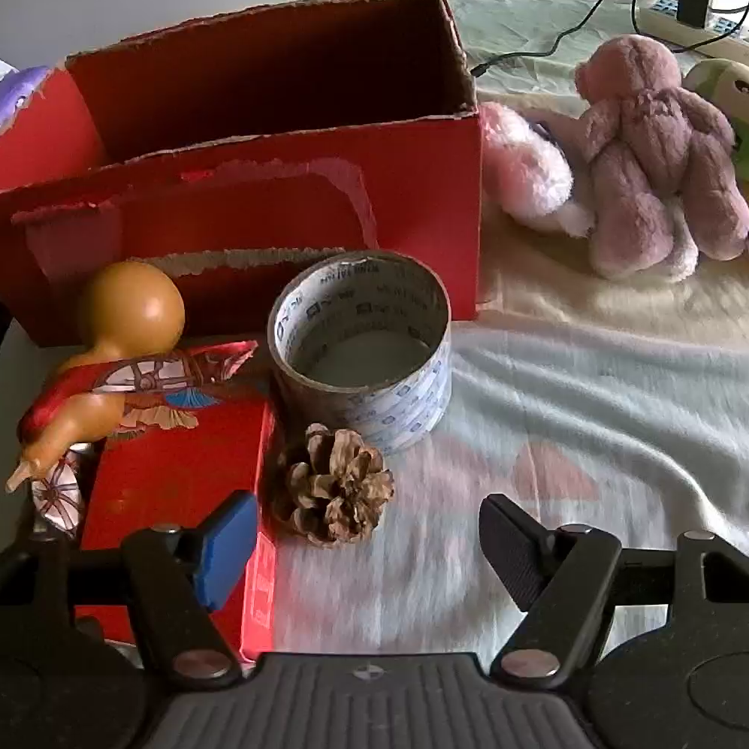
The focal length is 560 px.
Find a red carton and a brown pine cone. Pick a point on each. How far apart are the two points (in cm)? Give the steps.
Red carton: at (247, 146), depth ≈ 22.0 cm
Brown pine cone: at (334, 485), depth ≈ 21.8 cm
Offset in the image plane ≈ 14.5 cm
Depth offset = 22.0 - 21.8 = 0.2 cm
Distance = √(offset in the image plane² + depth offset²) = √(14.5² + 0.2²) = 14.5 cm
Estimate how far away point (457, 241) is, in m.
0.27
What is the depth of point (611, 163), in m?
0.28
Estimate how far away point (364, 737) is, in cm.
4.6
